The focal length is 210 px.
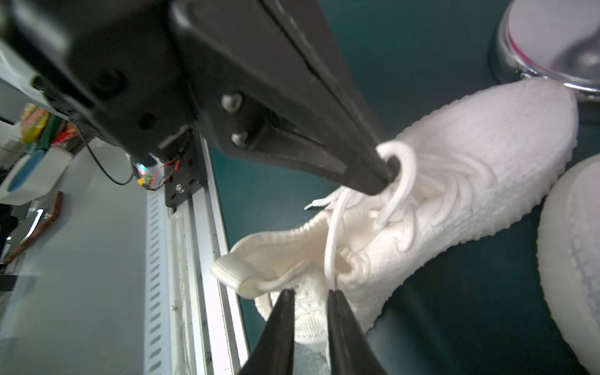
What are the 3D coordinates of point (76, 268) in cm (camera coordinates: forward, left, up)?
(36.8, 40.0, -13.9)

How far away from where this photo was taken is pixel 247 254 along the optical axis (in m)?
0.11

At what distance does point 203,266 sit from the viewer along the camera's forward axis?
0.815 feet

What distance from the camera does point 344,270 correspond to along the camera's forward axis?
0.384ft

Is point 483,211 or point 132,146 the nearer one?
point 132,146

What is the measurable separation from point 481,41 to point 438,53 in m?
0.04

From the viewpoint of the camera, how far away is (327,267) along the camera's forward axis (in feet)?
0.37

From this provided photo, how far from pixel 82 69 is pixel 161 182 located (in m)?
0.35

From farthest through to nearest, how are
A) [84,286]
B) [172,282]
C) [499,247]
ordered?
[84,286], [172,282], [499,247]

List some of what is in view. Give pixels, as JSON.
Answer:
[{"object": "loose lace strand", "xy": [333, 239]}]

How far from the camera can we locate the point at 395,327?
0.504 feet

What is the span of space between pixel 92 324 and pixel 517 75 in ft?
1.81

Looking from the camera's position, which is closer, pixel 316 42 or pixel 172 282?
pixel 316 42

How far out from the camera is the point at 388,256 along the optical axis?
0.11m

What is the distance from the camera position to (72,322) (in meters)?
0.31

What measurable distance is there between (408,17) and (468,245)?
26.6 centimetres

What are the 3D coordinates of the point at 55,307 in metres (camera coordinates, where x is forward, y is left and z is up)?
(0.348, 0.413, -0.190)

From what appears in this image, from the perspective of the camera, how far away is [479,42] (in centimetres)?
21.5
